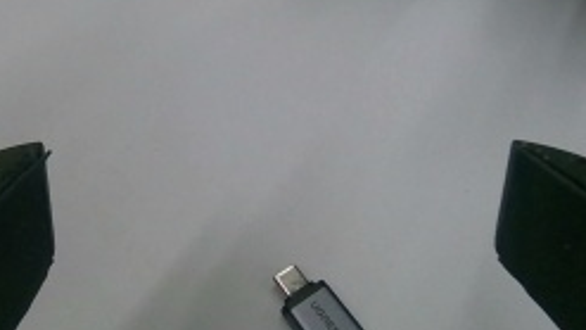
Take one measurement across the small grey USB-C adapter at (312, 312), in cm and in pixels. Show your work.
Real span: about 1.5 cm
Endpoints: (292, 328), (336, 296)
Apparent span = sqrt((336 - 292)^2 + (328 - 296)^2) = 54 px
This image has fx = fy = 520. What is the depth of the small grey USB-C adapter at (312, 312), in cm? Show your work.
Distance = focal length * real span / apparent span = 520 * 1.5 / 54 = 14.4 cm
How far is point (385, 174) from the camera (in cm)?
17.3
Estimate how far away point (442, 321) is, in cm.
14.4
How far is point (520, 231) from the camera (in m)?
0.089
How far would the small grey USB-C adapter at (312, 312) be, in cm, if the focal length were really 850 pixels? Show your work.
Distance = focal length * real span / apparent span = 850 * 1.5 / 54 = 23.6 cm
